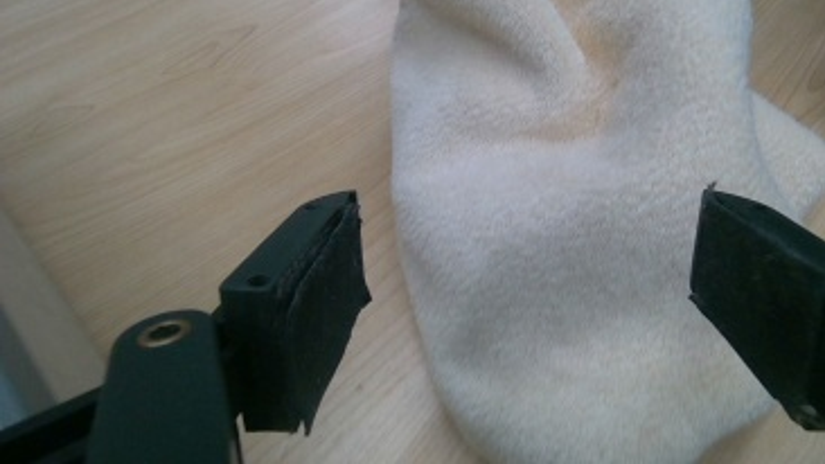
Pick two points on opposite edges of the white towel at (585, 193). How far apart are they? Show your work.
Actual size: about 17.8 cm
Edge pixels: (395, 193), (819, 193)
Size in pixels = 819 - 395 = 424 px
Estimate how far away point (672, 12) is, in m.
0.18
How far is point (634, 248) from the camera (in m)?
0.17
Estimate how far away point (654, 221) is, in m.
0.17
